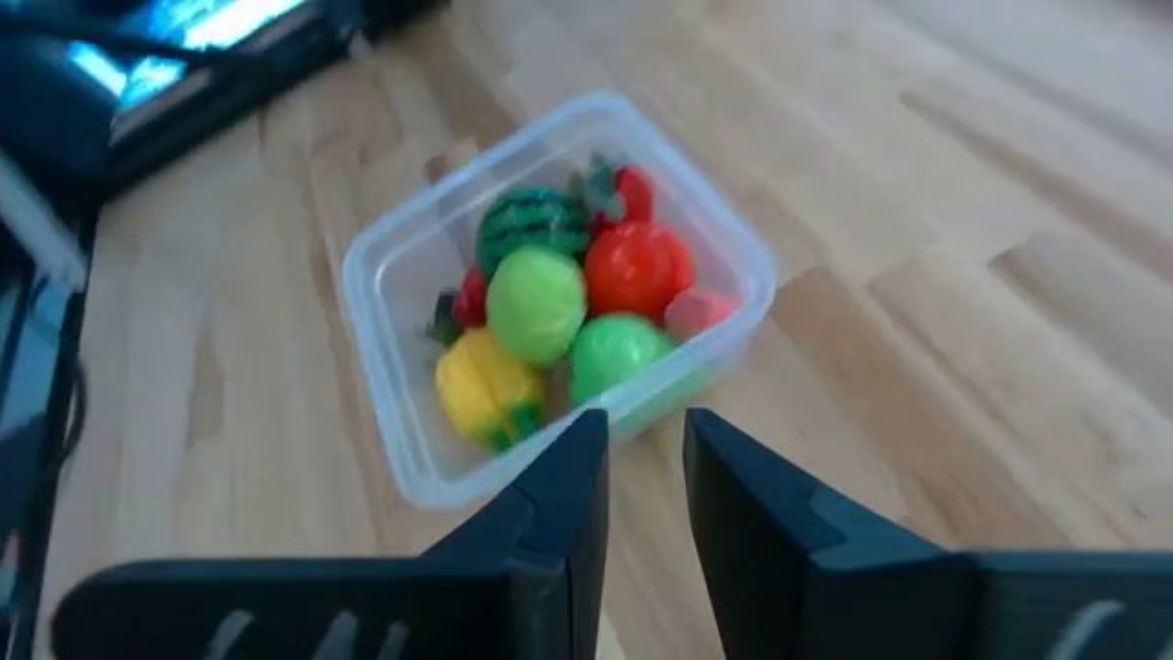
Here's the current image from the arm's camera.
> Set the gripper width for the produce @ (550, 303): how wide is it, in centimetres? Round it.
About 5 centimetres.
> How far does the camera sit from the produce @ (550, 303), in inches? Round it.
About 10 inches.
